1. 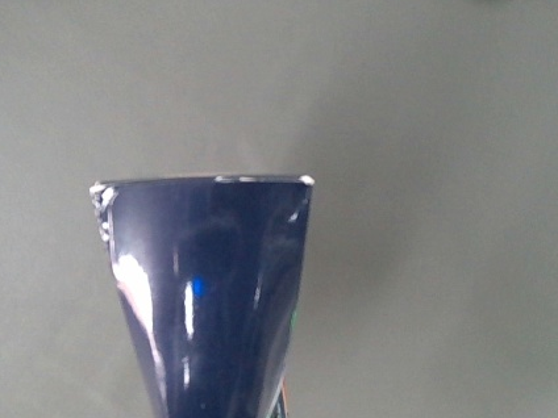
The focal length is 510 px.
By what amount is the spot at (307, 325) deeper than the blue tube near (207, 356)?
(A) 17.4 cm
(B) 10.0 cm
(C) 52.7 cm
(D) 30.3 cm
D
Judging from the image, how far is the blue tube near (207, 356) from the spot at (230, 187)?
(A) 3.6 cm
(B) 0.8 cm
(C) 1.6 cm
A
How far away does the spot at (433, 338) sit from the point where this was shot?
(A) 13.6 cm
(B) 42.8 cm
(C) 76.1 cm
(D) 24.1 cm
B
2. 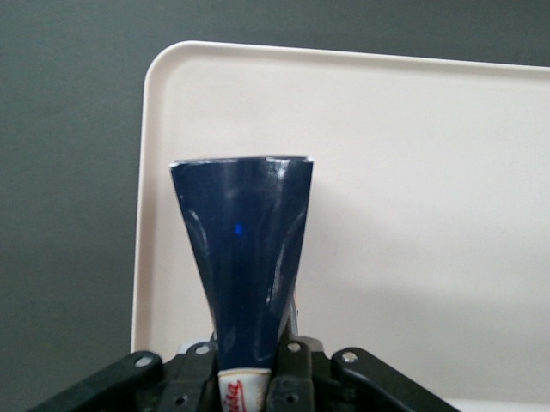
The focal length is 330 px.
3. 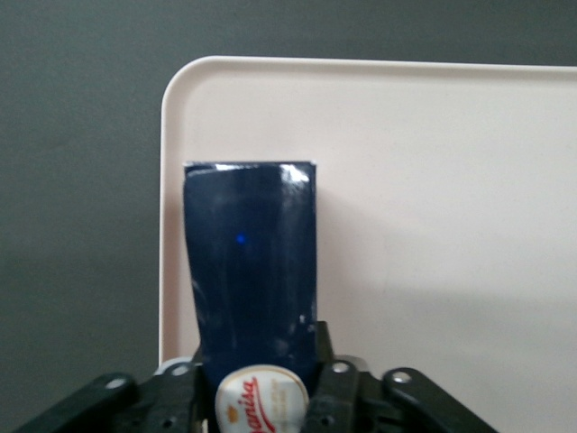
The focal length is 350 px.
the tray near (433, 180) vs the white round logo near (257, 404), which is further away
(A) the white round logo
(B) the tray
B
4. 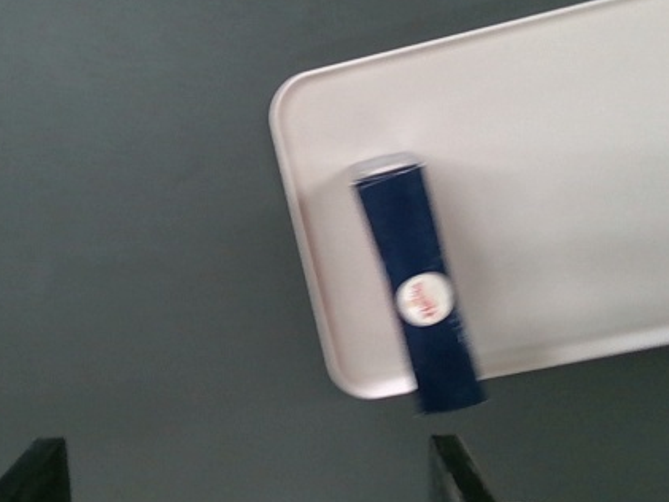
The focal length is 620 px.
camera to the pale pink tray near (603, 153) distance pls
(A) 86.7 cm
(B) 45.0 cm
B
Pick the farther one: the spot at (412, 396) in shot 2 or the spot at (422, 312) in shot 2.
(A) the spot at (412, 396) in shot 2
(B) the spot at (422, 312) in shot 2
B
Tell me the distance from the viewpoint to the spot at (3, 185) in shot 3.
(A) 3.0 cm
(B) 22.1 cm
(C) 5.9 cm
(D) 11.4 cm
B
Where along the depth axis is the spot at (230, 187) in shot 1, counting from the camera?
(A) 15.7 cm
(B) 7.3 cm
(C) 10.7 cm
C
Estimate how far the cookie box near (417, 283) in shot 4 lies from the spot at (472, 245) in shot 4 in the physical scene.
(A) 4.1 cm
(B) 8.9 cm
B
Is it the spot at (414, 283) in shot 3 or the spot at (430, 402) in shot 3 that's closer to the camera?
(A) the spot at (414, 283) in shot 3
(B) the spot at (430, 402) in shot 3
B
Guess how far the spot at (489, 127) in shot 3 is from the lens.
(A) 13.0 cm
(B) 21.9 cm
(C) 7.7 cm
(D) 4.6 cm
B
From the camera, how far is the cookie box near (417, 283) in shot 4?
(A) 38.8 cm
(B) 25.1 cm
A
